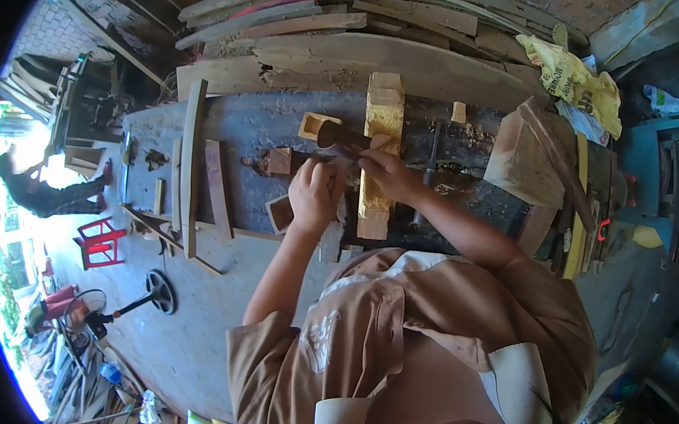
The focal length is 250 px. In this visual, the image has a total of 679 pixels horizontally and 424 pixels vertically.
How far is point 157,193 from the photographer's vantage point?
2.366ft

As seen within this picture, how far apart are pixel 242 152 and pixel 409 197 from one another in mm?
500

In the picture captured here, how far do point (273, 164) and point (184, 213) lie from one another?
33.3 centimetres

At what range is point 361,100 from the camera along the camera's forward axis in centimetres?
57.9

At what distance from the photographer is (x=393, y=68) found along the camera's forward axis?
2.745 feet

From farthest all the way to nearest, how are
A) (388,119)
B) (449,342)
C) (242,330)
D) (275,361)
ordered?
1. (388,119)
2. (242,330)
3. (275,361)
4. (449,342)

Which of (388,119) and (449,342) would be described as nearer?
(449,342)

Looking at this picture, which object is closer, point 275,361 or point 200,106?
point 275,361

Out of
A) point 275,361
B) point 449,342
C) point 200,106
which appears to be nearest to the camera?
point 449,342

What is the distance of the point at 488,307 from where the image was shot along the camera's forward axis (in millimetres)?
203

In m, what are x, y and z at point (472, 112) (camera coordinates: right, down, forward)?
(0.337, -0.257, 0.540)

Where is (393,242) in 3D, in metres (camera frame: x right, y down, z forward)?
(0.133, 0.075, 0.609)

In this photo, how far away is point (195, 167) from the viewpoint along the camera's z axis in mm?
658

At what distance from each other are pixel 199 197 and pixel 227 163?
14.2 cm

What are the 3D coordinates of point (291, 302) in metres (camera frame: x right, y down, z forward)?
(-0.077, 0.141, 0.369)

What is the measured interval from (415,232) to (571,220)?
48.9cm

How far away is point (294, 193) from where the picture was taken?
13.74 inches

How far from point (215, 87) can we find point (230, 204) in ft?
2.195

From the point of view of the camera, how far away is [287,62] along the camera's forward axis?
0.870 meters

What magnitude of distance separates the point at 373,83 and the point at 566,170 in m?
0.486

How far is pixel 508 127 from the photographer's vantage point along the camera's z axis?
472 mm

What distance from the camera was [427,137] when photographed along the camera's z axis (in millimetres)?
571

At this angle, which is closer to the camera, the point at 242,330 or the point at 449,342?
the point at 449,342
